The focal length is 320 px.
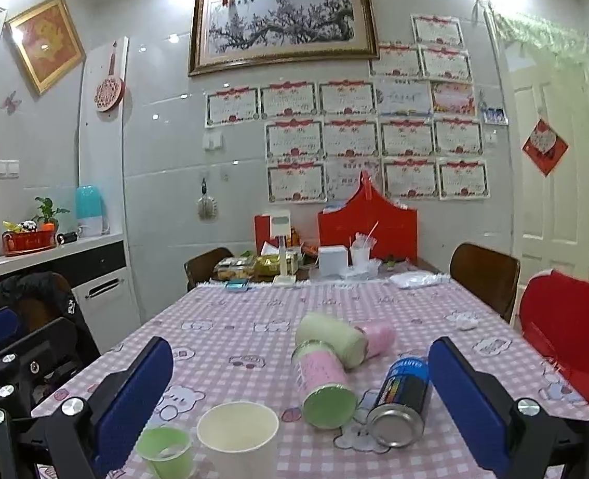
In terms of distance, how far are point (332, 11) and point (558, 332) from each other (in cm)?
164.0

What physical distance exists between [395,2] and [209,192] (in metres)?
1.40

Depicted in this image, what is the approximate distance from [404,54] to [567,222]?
161.6 cm

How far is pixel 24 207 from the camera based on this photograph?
1145mm

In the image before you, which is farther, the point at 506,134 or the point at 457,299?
the point at 506,134

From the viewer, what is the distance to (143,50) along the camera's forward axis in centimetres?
146.5

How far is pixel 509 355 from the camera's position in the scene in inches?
17.05

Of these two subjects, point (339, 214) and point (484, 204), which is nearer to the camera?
point (339, 214)

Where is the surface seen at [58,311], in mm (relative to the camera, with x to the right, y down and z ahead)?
(-866, 256, 921)

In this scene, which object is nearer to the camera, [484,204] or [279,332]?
[279,332]

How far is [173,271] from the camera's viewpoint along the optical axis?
160.2cm

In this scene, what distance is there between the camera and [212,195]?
1.53m

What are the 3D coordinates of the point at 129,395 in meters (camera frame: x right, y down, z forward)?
(-0.049, 0.045, 0.077)

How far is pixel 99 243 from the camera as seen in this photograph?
1.39 metres

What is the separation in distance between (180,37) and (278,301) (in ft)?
5.03

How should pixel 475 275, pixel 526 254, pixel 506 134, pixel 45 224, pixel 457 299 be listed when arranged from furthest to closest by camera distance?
pixel 526 254
pixel 506 134
pixel 45 224
pixel 475 275
pixel 457 299

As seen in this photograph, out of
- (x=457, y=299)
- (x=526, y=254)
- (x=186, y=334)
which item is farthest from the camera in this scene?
(x=526, y=254)

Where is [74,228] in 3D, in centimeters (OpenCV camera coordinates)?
(-117.6, -7.1, 142.3)

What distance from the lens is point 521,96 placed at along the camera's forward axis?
1.81m

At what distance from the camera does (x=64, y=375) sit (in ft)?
2.36

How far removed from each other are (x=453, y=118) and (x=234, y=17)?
1238 mm

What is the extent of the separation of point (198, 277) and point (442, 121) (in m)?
1.29

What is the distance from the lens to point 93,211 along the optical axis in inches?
58.22
